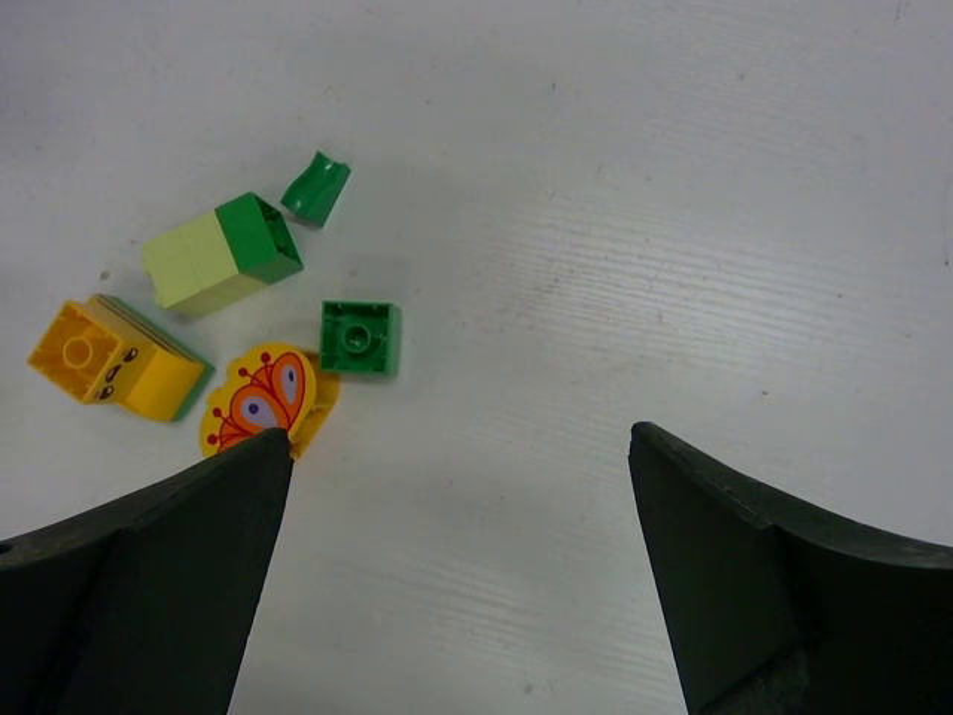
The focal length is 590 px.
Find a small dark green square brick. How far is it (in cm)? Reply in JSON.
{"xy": [359, 331], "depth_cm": 27.0}
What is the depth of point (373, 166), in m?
0.288
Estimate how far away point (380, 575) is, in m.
0.278
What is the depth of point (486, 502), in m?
0.276
